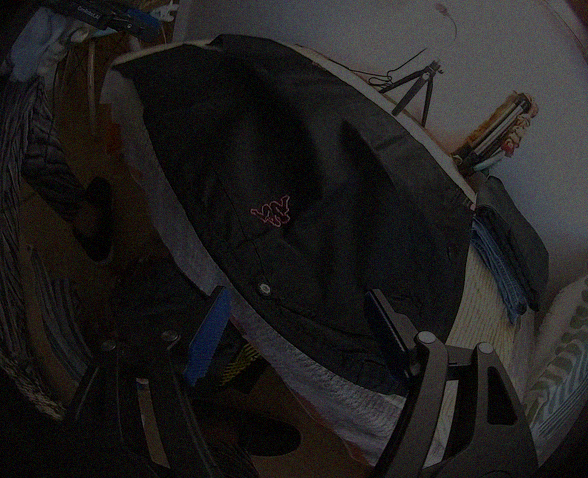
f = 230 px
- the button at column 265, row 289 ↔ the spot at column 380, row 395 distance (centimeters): 13.2
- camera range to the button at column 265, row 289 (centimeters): 13.7
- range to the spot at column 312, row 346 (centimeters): 12.0
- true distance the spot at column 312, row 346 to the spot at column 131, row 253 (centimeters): 52.8
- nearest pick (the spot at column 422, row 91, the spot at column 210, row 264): spot at column 210, row 264
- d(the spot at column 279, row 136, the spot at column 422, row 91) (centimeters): 53.7
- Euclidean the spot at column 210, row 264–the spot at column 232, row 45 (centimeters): 45.3
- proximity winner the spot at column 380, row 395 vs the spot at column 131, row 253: spot at column 380, row 395
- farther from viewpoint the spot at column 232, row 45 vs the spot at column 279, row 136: spot at column 232, row 45
